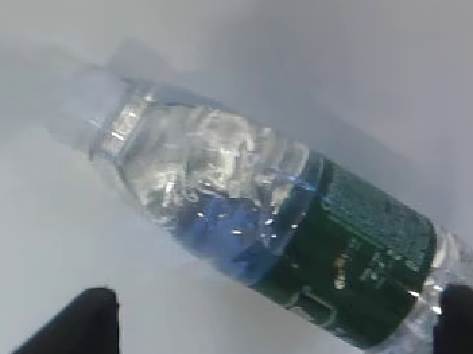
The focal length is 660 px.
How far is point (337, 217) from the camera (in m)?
0.242
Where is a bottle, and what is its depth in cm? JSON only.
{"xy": [255, 202], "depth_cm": 24.1}
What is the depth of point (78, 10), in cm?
28.1
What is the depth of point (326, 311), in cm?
24.8
